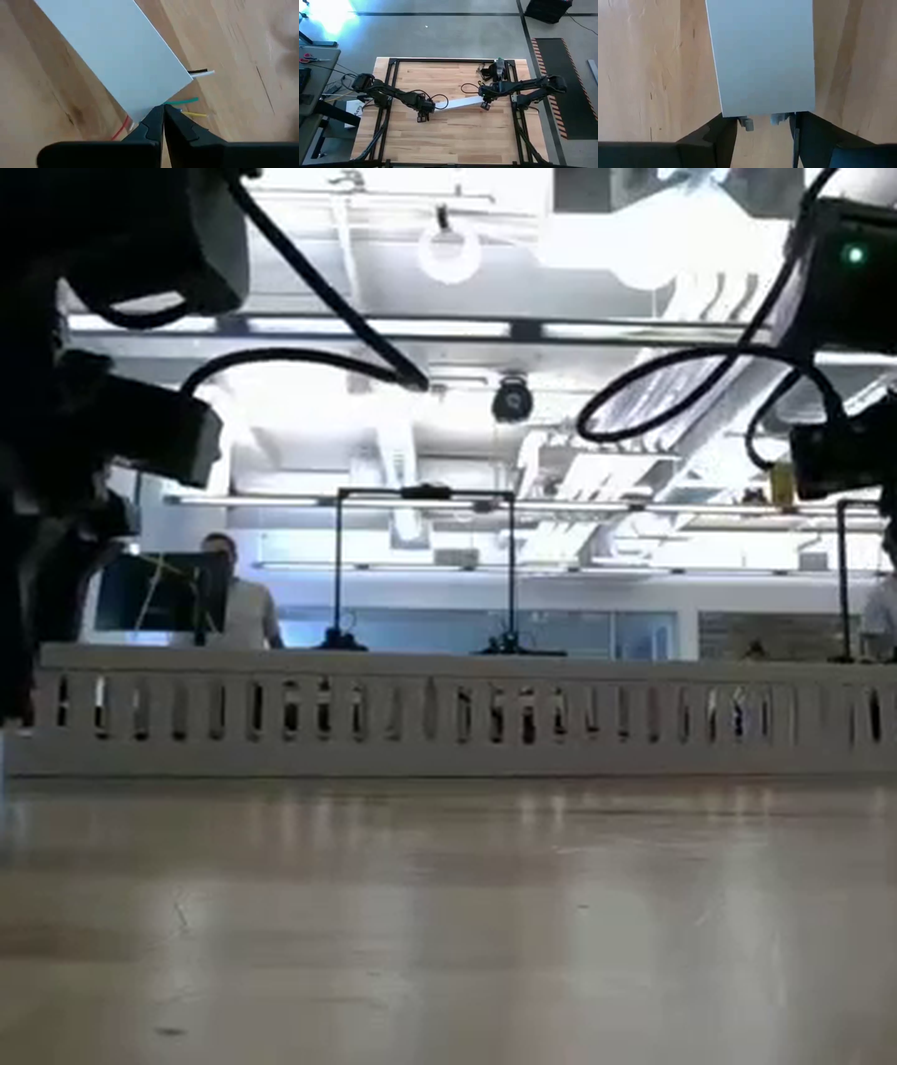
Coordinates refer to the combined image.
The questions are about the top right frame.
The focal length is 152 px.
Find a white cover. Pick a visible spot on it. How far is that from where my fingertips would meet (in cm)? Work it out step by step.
Where the fingertips would meet: pixel (762, 111), depth: about 11.0 cm
White cover: pixel (762, 55), depth: about 7.1 cm
Ahead = object depth - fingertip depth = 7.1 - 11.0 = -3.9 cm
Right of the fingertips: about -0.4 cm
Down from the fingertips: about -3.3 cm
Total distance = sqrt(ahead^2 + right^2 + down^2) = sqrt((-3.9)^2 + (-0.4)^2 + (-3.3)^2) = 5.1 cm
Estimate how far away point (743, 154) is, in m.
0.148
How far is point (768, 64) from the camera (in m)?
0.071
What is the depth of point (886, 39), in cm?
11.6
